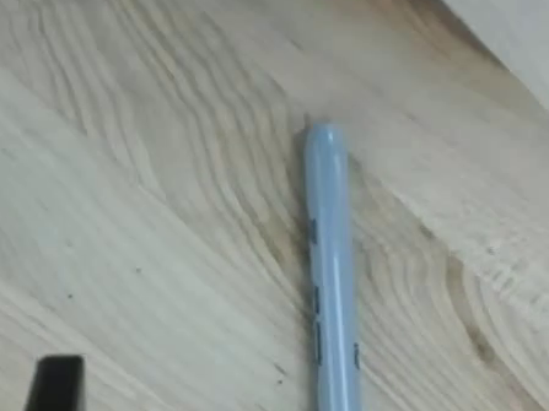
Along the camera's viewing axis, the spot at x=226, y=401 is 25 cm out.
In camera coordinates, the spot at x=339, y=307 has a depth of 24 cm.
The distance between the lens and the spot at x=141, y=350 is 25 cm.
Seen from the camera, the spot at x=294, y=247 lies at a depth of 25 cm.
Seen from the camera, the spot at x=421, y=163 lies at a depth of 25 cm.
The spot at x=41, y=60 sits 22 cm from the camera.
The range from the camera to the spot at x=119, y=330 is 24 cm.
